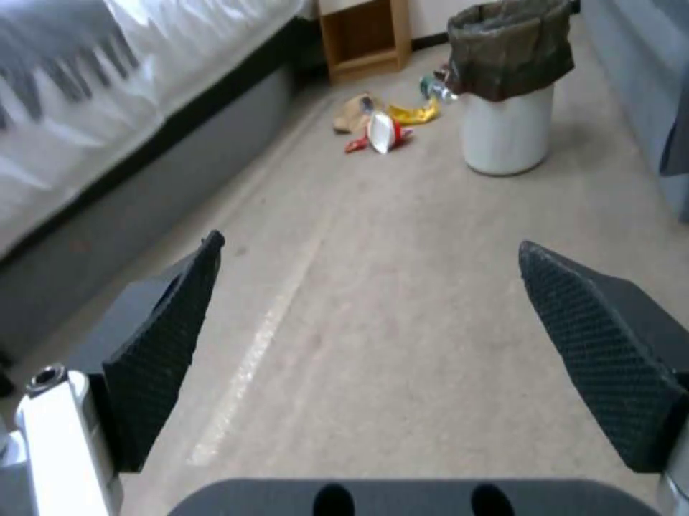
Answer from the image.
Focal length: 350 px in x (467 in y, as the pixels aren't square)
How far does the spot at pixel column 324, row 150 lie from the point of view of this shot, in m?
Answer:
1.260
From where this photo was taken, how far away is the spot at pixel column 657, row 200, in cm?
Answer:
64.5
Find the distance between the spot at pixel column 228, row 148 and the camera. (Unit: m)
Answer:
1.291
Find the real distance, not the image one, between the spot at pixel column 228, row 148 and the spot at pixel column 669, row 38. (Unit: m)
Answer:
1.208
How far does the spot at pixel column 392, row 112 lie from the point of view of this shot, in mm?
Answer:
1216
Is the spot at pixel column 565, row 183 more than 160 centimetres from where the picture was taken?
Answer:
No.
